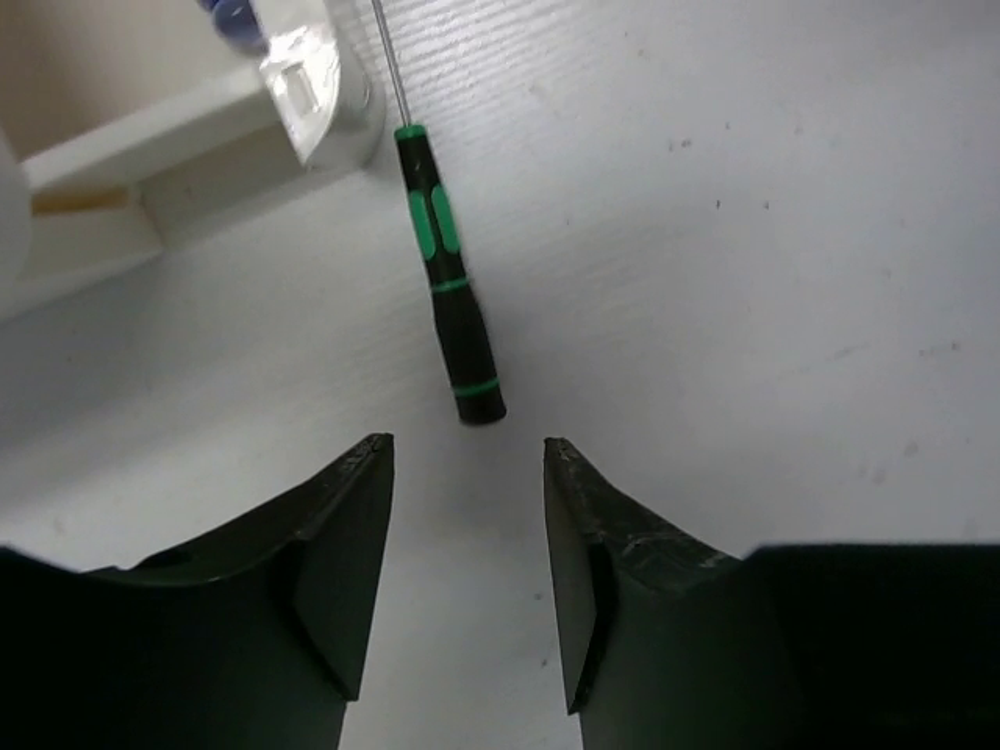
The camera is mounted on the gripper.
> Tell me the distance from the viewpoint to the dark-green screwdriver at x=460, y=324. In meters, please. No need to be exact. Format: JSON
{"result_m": 0.20}
